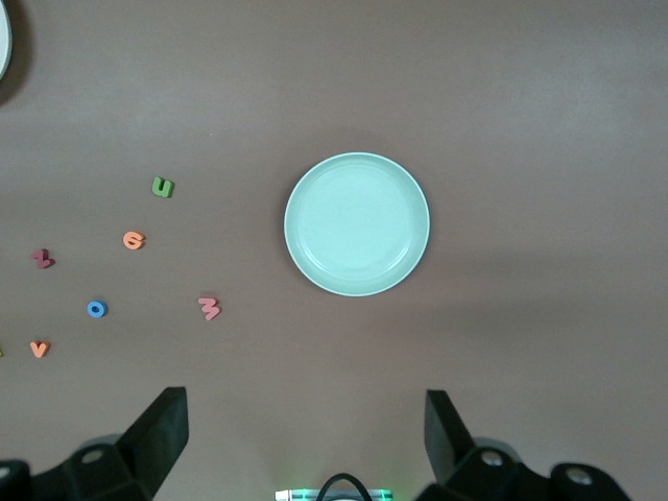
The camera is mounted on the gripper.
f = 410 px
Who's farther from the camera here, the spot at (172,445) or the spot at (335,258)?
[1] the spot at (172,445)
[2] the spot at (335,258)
2

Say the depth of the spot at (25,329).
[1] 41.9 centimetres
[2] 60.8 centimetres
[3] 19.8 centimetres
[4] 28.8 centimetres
2

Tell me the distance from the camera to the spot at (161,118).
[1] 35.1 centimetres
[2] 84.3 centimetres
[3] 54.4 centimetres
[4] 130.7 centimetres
3

